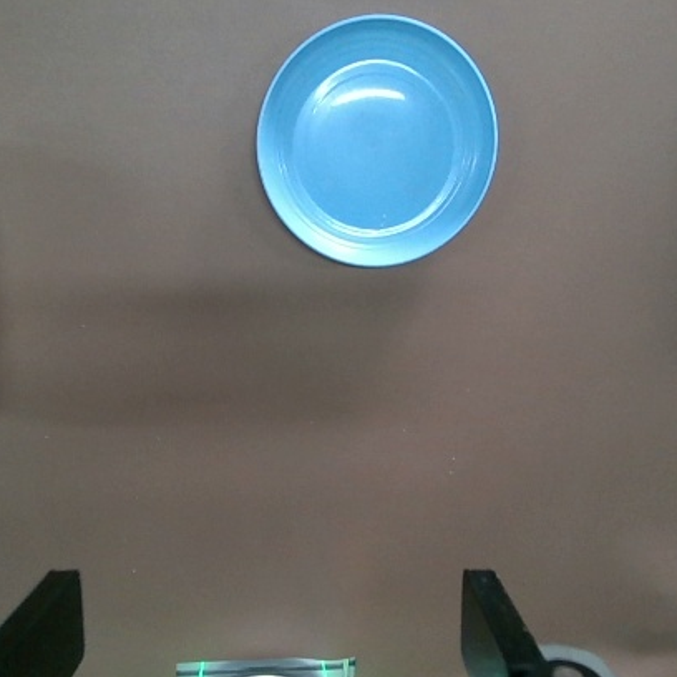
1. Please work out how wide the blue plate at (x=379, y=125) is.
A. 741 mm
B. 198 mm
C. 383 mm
B. 198 mm
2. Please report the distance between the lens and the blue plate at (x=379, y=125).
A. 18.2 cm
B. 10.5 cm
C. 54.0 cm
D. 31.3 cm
C. 54.0 cm
